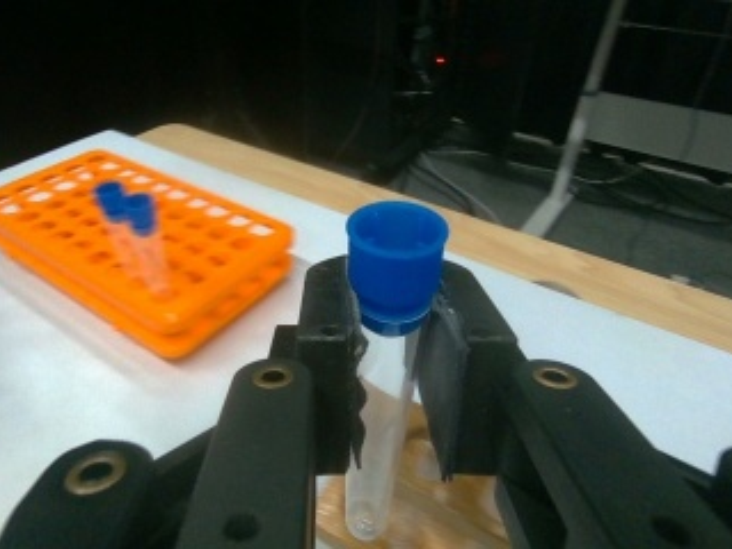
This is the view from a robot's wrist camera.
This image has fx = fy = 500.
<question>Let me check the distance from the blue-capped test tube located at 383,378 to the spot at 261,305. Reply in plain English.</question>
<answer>Best guess: 28.6 cm.</answer>
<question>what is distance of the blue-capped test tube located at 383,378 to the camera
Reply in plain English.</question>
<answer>8.8 cm or so.</answer>
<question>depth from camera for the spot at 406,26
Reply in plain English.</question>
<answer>I'd estimate 184.5 cm.</answer>
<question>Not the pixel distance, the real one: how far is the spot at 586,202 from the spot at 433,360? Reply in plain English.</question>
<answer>They're about 187.4 cm apart.</answer>
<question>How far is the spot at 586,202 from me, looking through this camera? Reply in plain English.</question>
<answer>It's about 177.9 cm away.</answer>
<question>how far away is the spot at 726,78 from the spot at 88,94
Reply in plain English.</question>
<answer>I'd say 184.1 cm.</answer>
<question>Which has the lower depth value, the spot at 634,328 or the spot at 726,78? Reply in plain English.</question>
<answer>Looks like the spot at 634,328.</answer>
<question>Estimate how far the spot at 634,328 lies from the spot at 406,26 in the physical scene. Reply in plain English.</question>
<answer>Best guess: 176.5 cm.</answer>
